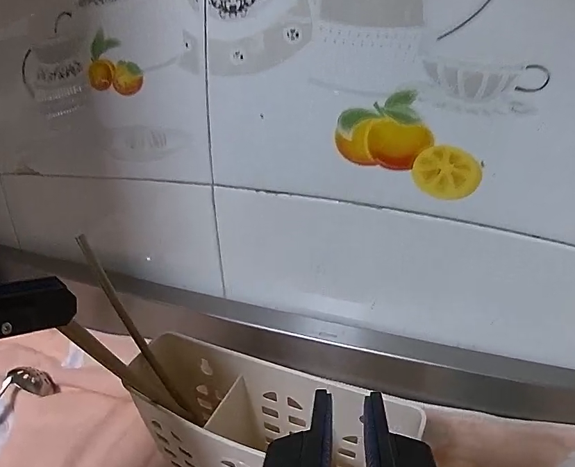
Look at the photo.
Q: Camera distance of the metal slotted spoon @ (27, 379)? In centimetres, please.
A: 40.0 cm
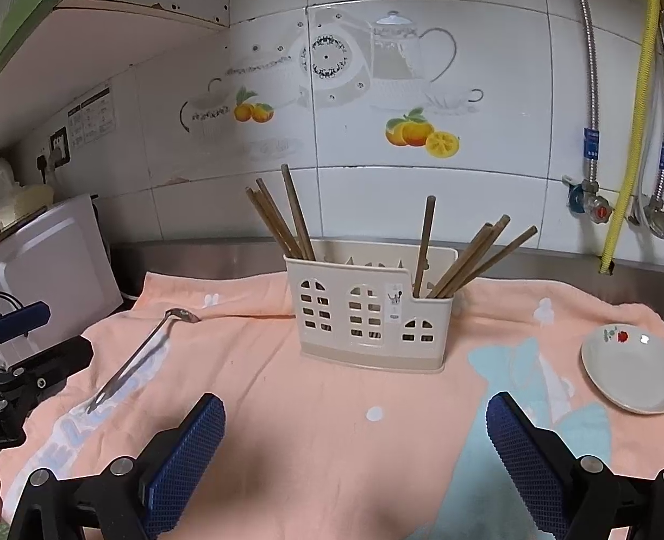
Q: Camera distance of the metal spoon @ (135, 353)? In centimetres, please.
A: 43.5 cm
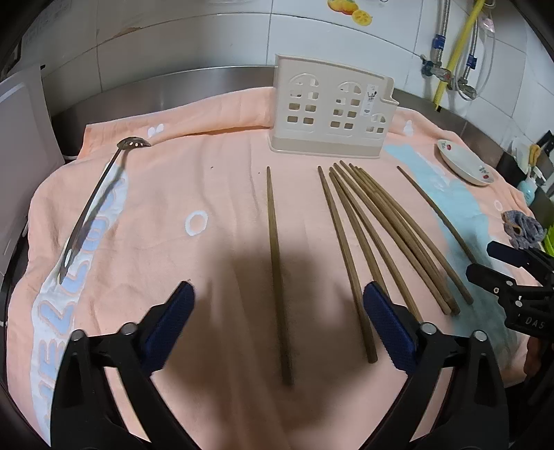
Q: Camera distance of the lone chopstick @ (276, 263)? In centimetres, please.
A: 17.6 cm
